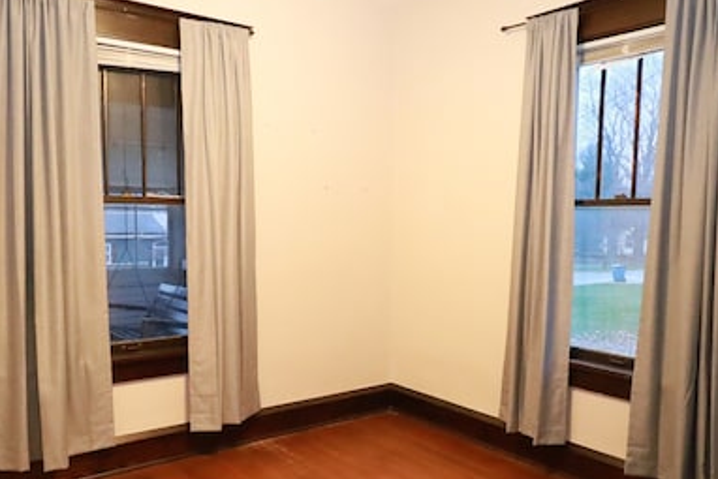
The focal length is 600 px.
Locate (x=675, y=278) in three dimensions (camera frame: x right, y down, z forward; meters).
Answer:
(1.46, 0.19, 2.79)

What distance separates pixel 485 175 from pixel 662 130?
117 cm

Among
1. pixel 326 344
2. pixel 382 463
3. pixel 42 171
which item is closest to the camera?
pixel 42 171

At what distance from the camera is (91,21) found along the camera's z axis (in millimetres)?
3111

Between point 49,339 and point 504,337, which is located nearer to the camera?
point 49,339

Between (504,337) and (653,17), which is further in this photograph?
(504,337)

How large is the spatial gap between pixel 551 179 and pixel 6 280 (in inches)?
110

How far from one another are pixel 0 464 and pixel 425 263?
9.18 feet

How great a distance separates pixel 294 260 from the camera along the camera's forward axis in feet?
13.1

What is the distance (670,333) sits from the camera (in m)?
2.79

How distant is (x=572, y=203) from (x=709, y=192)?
0.72m

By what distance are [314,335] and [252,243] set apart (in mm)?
851

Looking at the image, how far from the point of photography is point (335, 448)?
146 inches

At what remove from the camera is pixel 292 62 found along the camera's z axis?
13.1 ft

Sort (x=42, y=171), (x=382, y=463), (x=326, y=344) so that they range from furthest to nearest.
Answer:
(x=326, y=344)
(x=382, y=463)
(x=42, y=171)

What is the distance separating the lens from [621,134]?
3268 mm

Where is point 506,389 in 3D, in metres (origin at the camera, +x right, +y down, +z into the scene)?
(0.87, 0.89, 3.51)

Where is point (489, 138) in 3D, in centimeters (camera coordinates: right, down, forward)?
(81, -63, 381)

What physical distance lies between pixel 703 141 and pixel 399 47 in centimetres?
239

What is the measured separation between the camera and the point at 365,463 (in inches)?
137

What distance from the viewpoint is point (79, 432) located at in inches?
120

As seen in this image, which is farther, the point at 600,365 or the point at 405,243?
the point at 405,243

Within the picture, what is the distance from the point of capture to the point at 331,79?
4.18 m
